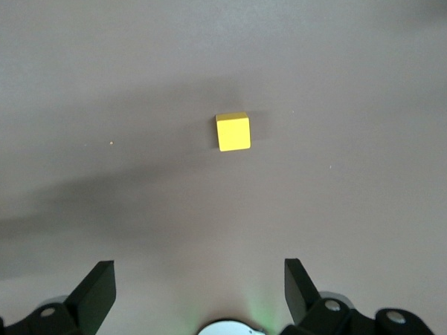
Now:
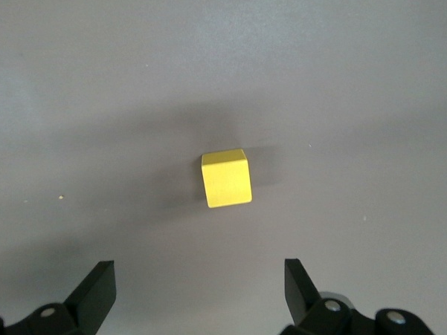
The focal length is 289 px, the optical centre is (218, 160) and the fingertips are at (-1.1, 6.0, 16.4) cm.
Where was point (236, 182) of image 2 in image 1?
[240, 133]
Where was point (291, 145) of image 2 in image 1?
[280, 111]
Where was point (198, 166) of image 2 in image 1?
[213, 123]
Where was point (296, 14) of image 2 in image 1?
[287, 16]
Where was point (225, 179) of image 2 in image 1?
[232, 131]
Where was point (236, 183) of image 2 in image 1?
[240, 135]
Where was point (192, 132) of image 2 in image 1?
[209, 98]
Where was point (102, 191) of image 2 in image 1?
[141, 139]
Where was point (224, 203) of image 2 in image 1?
[231, 149]
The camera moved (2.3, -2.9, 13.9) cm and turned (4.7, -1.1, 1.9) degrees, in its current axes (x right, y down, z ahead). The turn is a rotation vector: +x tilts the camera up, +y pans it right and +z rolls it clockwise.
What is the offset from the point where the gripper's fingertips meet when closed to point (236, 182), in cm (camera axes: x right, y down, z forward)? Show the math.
Same point in image 1: (240, 133)
Lens distortion: small
Corrected for the turn = (240, 133) rotated by (-4.7, 1.1, -1.9) degrees = (245, 156)
Parallax in y = 156 - 182 = -26 px
Pixels from centre = 156 - 160 = -4 px
Depth = (focal length · move down - pixels from centre · move ahead) / parallax = (289 · (-2.9) - (-4) · 13.9) / (-26) = (-838.1 - (-55.6)) / (-26) = -782.5 / (-26) = 30.1 cm
Right of the camera = (x - centre x) · depth / focal length = (236 - 218) · 30.1 / 289 = 1.9 cm
Down from the camera = (y - centre y) · depth / focal length = (182 - 160) · 30.1 / 289 = 2.3 cm
From the fingertips = (right, down, depth) - fingertips = (1.9, 2.3, 30.1) - (-1.1, 6.0, 16.4) = (3.0, -3.7, 13.7) cm
Between the fingers? no
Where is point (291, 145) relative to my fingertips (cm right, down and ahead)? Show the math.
Same point in image 1: (280, 111)
Lens distortion: small, but the shift is too small to rely on once the turn is undone
Depth ≈ 34.2 cm
Right of the camera = (x - centre x) · depth / focal length = (291 - 218) · 34.2 / 289 = 8.6 cm
Down from the camera = (y - centre y) · depth / focal length = (145 - 160) · 34.2 / 289 = -1.8 cm
From the fingertips = (right, down, depth) - fingertips = (8.6, -1.8, 34.2) - (-1.1, 6.0, 16.4) = (9.7, -7.8, 17.8) cm
Between the fingers? no
